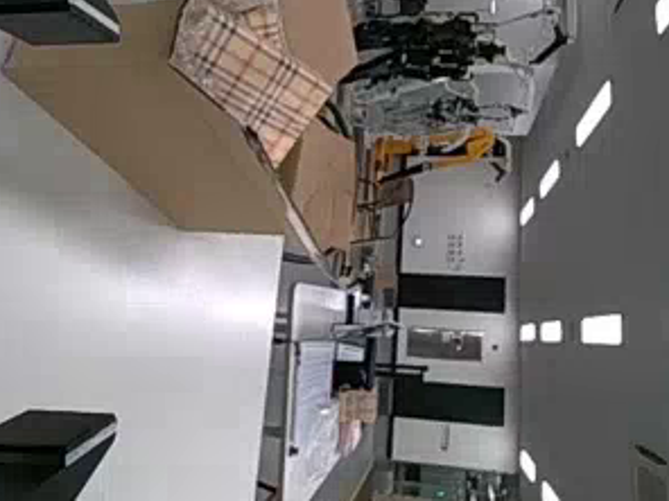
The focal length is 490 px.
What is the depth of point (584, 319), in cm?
577.8
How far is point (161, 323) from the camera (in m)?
0.463
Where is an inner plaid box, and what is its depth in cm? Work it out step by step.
Position in the image: (265, 89)
Edge pixels: (219, 102), (265, 40)
Span in pixels = √((265 - 219)² + (102 - 40)²) = 77 px
Actual span ≈ 4.9 cm
Depth = focal length × actual span / span in pixels = 490 × 4.9 / 77 = 31.2 cm
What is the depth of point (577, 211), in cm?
623.7
